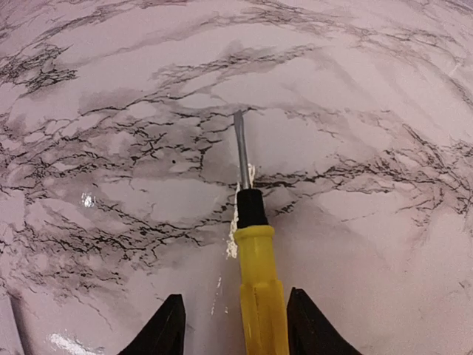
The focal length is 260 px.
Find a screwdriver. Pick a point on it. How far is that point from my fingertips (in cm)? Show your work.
Where the fingertips would meet: pixel (236, 303), depth ~ 9.4 cm
Screwdriver: pixel (261, 295), depth ~ 9.7 cm
Ahead = object depth - fingertip depth = 9.7 - 9.4 = 0.3 cm
Right of the fingertips ~ 1.1 cm
Down from the fingertips ~ -0.2 cm
Straight-line distance = sqrt(ahead**2 + right**2 + down**2) = sqrt(0.3**2 + 1.1**2 + (-0.2)**2) = 1.2 cm
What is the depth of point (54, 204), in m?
0.135
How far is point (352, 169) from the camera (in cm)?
13.6
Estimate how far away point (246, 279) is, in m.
0.102
